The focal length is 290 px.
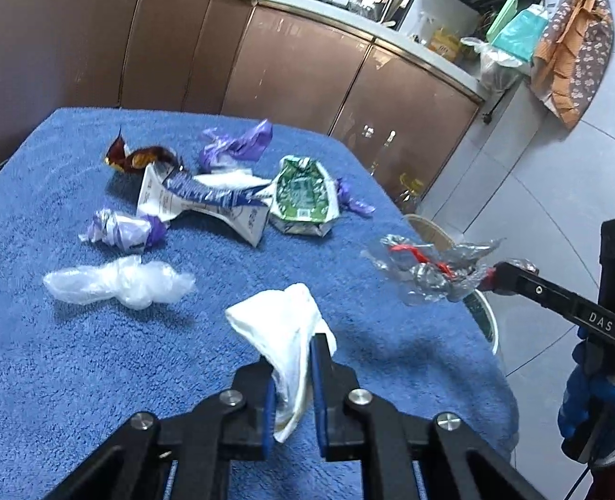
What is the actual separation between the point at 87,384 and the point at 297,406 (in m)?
0.140

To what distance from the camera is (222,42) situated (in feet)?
2.486

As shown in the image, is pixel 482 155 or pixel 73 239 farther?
pixel 482 155

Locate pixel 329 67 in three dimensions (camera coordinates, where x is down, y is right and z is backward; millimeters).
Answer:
(-653, 82, -890)

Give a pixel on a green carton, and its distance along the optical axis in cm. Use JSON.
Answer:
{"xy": [305, 195], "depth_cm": 32.5}

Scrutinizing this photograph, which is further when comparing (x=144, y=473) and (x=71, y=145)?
(x=71, y=145)

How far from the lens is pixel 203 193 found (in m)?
0.251

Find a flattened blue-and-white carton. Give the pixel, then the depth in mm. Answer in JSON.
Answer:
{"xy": [206, 202], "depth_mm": 248}

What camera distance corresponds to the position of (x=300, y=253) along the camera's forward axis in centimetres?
29.3

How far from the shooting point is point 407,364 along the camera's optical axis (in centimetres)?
23.9

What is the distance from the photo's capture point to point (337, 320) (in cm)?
24.7

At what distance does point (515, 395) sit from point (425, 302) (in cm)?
55.9

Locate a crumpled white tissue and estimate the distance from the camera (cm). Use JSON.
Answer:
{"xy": [281, 320], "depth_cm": 10.8}

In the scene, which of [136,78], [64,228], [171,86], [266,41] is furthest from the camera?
[266,41]

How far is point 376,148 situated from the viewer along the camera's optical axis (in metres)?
1.044

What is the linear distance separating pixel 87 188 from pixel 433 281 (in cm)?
33.7

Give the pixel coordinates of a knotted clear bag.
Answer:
[120,282]

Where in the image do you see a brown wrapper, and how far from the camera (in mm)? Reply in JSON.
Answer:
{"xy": [139, 157], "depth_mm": 234}

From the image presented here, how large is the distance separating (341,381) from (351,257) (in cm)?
23.8

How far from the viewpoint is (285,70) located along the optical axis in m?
0.918

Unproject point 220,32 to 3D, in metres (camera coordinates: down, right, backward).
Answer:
(-0.698, -0.267, -0.706)

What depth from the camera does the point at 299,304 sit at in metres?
0.125

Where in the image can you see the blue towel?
(16, 372)
